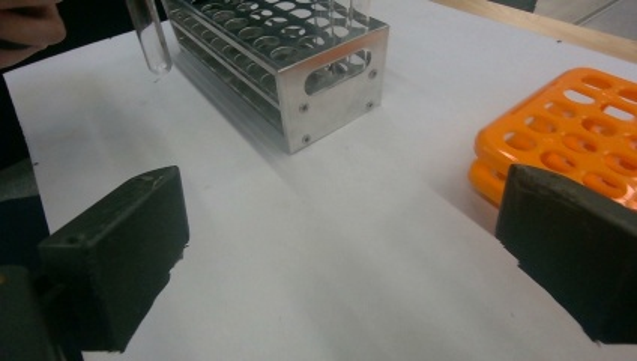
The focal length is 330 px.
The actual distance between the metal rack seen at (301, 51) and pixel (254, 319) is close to 6.8 in.
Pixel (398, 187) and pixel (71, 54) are 17.2 in apart.
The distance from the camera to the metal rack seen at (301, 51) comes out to 8.8 in.
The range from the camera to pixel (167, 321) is 7.1 in.
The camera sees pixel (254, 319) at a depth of 7.0 in.
